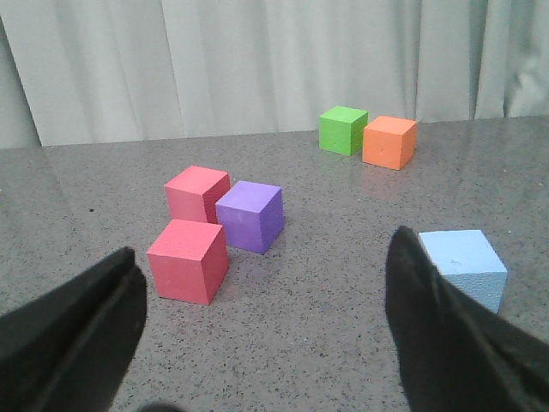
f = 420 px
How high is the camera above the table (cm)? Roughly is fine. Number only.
32

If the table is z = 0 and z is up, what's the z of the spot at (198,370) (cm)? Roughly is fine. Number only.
0

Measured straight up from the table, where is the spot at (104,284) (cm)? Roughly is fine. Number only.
26

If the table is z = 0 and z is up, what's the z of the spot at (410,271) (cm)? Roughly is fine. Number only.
25

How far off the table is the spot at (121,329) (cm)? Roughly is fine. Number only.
25

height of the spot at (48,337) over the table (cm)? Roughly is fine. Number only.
27

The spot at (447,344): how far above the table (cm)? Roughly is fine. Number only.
25

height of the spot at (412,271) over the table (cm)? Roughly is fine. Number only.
25

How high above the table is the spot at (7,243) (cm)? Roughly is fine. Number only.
0

